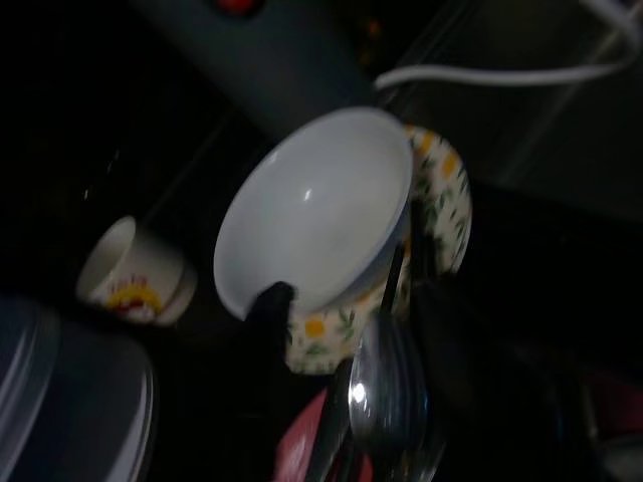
how wide the small cup @ (133,275) is, in mm? Answer in JSON.
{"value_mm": 103}
Give the 3D distance separating the small cup @ (133,275) and the bowl @ (317,210). [mm] Answer in JSON.
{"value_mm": 171}
Camera-to-patterned plate @ (323,338) range, in mm? Answer in JSON.
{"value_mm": 263}
